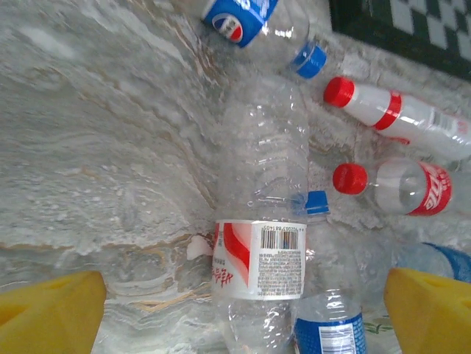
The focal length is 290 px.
Carrying the blue Pepsi bottle near column 268, row 27 to the red-labelled bottle near column 401, row 117 means a horizontal move to the right in the frame.
Vertical direction in the photo, the red-labelled bottle near column 401, row 117 to the blue Pepsi bottle near column 268, row 27: up.
With the camera unmoved, the horizontal direction the checkerboard near column 425, row 31 must move in to be centred is left.
For the red-labelled bottle near column 401, row 117 versus the checkerboard near column 425, row 31 in the camera frame, the vertical direction is down.
the checkerboard near column 425, row 31 is the destination; in depth from the camera, the blue Pepsi bottle near column 268, row 27 goes farther
